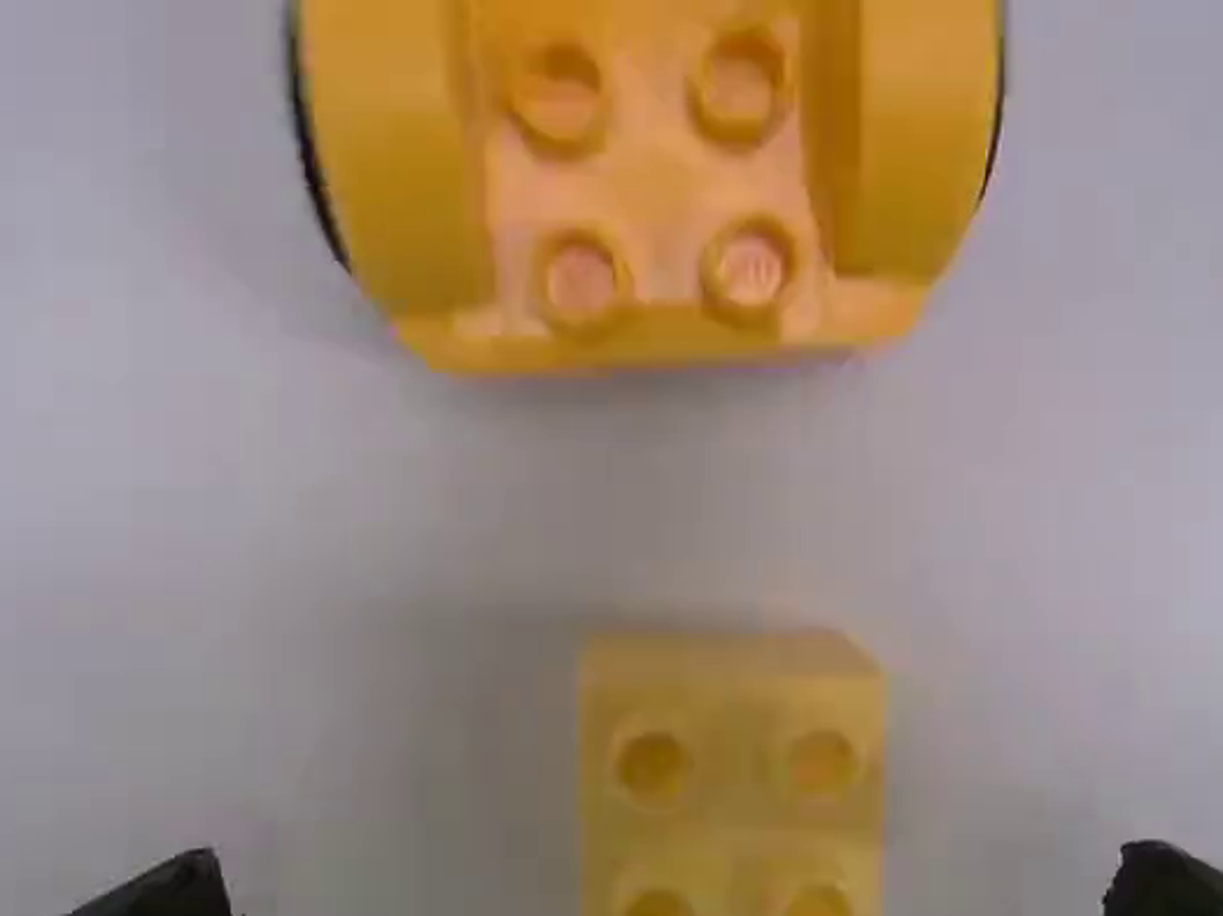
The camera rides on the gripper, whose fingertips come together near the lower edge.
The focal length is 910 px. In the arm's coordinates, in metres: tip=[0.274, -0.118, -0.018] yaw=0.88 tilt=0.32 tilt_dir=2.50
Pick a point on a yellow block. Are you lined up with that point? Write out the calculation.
Yellow block: pixel (732, 826)
Where the gripper would land: (674, 898)
Error right in the image ≈ 0.006 m
Error up in the image ≈ 0.008 m
Image right, in the arm's axes = (cos(yaw), sin(yaw)) = (cos(0.88), sin(0.88)) = (0.637, 0.771)
Image up, in the arm's axes = (-sin(yaw), cos(yaw)) = (-0.771, 0.637)
Move = error right × image right + error up × image up = 0.006 × (0.637, 0.771) + 0.008 × (-0.771, 0.637) = (-0.002, 0.010) m
Target = tip + move = (0.274, -0.118) + (-0.002, 0.010) = (0.272, -0.108) m
Length of the move = √((-0.002)² + 0.010²) = 0.010 m
Lined up (within 0.02 m)? 0.010 < 0.02, so yes
